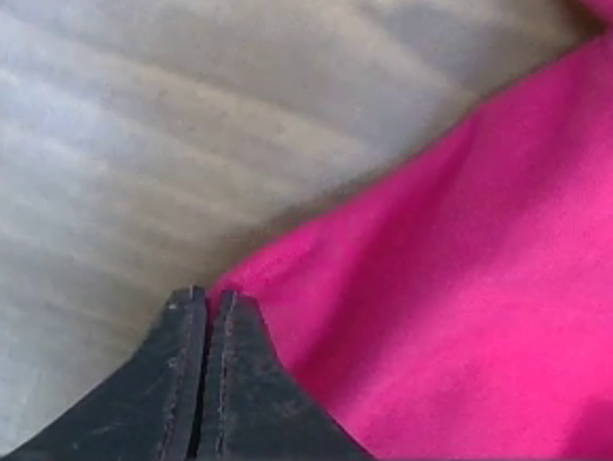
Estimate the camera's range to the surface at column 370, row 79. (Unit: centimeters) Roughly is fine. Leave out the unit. 16
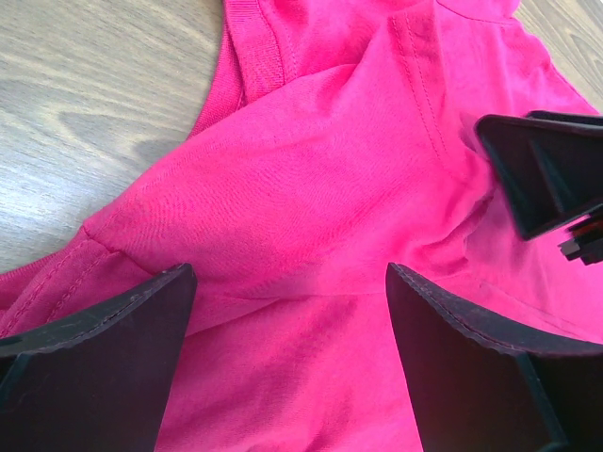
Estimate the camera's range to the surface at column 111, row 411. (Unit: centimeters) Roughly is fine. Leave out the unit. 9
